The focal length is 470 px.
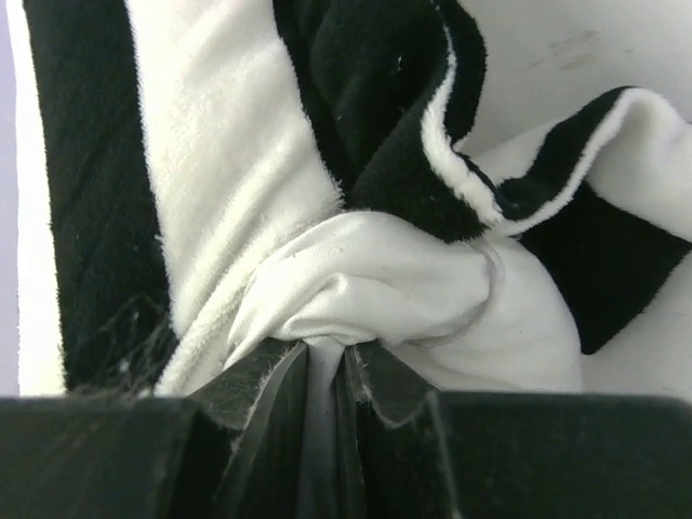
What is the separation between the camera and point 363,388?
0.084m

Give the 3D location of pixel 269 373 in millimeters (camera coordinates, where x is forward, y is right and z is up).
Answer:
(89, -15, -22)

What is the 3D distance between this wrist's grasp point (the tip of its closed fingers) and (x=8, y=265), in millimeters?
662

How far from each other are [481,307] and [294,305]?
5.2 cm

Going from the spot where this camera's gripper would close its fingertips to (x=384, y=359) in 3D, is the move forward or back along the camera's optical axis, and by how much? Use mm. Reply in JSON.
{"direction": "back", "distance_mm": 52}

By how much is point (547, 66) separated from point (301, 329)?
18.5cm

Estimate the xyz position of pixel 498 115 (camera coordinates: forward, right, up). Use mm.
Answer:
(242, 78, 74)

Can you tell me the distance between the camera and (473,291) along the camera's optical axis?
0.417ft

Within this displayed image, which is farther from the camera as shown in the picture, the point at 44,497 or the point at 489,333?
the point at 489,333

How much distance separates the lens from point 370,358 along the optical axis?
0.098 meters

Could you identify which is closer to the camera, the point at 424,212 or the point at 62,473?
the point at 62,473

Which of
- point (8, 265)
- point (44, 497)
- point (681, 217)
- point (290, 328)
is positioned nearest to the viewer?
point (44, 497)

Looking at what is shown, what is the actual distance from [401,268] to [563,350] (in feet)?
0.184

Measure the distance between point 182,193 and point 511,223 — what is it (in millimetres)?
112

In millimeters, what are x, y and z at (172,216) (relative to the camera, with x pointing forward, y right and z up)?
(167, -63, 15)

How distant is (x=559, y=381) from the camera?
13.8 centimetres

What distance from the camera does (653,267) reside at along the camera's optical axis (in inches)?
6.18

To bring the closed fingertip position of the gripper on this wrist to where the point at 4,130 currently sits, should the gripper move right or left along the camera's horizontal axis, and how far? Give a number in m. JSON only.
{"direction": "left", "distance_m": 0.456}

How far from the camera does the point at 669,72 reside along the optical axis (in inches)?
6.82

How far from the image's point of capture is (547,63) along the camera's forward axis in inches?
8.75

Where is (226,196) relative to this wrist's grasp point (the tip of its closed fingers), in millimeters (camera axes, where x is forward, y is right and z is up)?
(16, -34, 40)

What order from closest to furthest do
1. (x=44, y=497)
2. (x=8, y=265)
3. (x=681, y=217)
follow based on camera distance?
(x=44, y=497)
(x=681, y=217)
(x=8, y=265)

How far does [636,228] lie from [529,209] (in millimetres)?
49

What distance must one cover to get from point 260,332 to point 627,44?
184 mm

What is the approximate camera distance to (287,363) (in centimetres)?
9.5

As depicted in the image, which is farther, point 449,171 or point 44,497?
point 449,171

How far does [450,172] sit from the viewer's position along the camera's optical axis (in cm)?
12.9
